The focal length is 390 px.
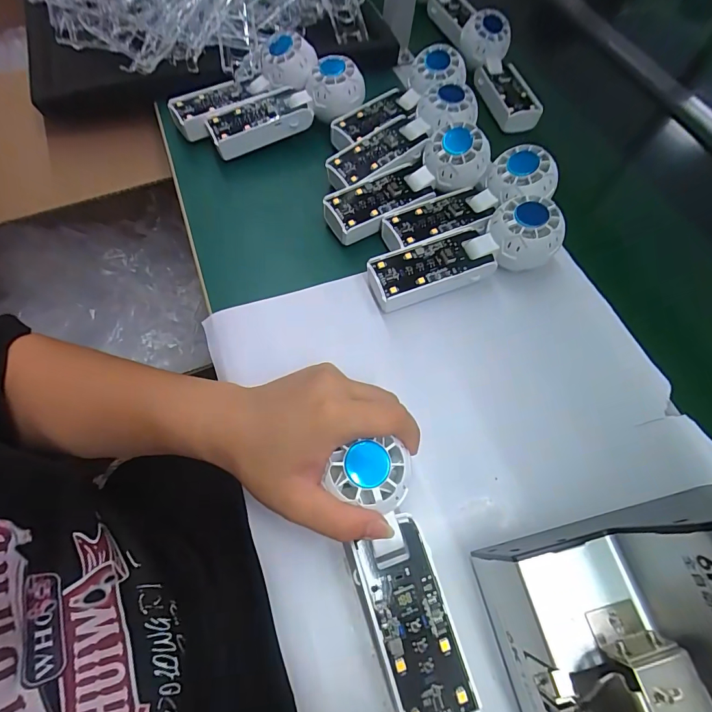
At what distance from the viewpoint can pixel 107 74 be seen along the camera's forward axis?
1.590 feet

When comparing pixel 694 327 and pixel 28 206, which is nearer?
pixel 28 206

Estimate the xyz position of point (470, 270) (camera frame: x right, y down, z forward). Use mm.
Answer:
(98, -73, 334)

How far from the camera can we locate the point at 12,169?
429mm

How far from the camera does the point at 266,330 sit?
0.359m

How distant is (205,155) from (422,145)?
23.6cm

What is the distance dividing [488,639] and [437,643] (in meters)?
0.048

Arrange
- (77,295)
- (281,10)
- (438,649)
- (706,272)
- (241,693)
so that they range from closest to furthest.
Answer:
1. (438,649)
2. (241,693)
3. (281,10)
4. (77,295)
5. (706,272)

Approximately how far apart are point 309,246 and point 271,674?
0.443 meters

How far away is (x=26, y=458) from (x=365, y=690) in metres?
0.267

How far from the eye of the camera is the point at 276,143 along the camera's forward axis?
1.412ft

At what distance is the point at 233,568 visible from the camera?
1.168ft

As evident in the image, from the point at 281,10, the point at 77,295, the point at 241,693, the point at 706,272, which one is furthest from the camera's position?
the point at 706,272

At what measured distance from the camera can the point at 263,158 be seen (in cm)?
43.2

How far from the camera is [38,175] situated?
1.411 ft

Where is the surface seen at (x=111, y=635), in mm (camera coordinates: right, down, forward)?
(-166, 189, 266)

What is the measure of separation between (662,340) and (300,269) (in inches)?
52.43

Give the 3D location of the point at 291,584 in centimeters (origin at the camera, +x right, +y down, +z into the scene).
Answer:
(-4.3, 15.2, 26.2)

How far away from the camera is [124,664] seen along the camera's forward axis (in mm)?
262

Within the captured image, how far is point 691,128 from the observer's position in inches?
38.46

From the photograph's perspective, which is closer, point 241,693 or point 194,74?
point 241,693

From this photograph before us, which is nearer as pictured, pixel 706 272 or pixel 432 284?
pixel 432 284

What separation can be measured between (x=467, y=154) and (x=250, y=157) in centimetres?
23.1
